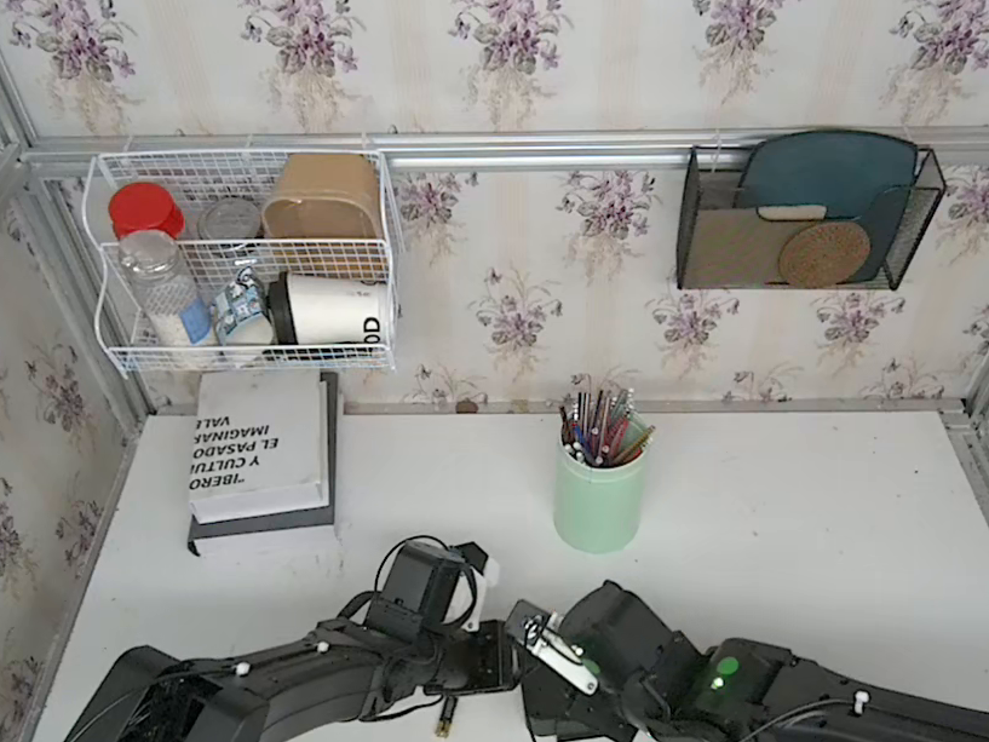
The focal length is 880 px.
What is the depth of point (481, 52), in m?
0.921
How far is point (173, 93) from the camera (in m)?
0.946
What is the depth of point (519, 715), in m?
0.921
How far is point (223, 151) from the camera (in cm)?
93.7
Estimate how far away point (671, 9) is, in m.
0.890
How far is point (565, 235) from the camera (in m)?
1.087
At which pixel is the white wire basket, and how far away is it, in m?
(242, 260), 0.954 m
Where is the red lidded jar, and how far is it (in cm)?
(134, 205), 93.9 cm
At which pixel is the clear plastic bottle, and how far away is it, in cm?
(159, 277), 87.4 cm
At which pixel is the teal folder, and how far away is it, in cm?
(860, 178), 96.0 cm
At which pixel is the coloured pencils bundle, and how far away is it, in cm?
(599, 429), 101.6 cm
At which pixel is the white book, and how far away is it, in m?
(260, 446), 1.074 m
